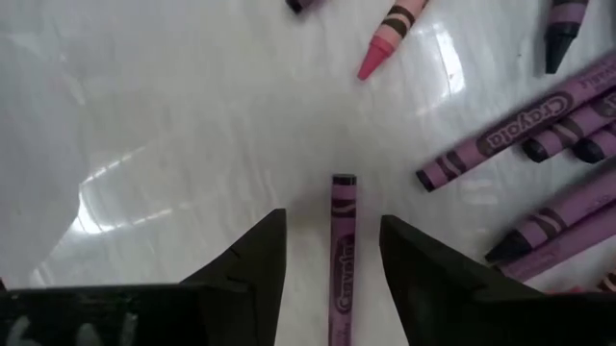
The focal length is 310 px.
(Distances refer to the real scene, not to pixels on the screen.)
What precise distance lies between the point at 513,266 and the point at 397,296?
0.04 meters

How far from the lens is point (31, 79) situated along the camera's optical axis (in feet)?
0.39

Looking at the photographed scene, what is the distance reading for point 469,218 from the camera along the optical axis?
9.9 centimetres

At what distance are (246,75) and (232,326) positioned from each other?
3.24 inches

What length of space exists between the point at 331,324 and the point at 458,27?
0.11 meters

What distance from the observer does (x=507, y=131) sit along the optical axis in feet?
0.30

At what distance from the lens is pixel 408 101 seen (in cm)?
10.0

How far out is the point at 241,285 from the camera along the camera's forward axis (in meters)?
0.06

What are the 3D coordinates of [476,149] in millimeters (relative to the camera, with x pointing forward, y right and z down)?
(94, 51, -8)

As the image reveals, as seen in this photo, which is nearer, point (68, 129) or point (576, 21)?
point (576, 21)

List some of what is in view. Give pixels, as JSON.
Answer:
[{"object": "single purple crayon", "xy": [343, 259]}]

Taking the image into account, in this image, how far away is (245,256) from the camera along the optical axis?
0.07 m

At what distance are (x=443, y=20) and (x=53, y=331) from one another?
11.5 cm

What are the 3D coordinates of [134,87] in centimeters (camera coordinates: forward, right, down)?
(11.4, -6.5, -3.2)

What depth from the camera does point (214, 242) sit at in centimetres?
11.4

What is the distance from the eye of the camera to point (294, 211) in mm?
109

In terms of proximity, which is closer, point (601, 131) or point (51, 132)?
point (601, 131)
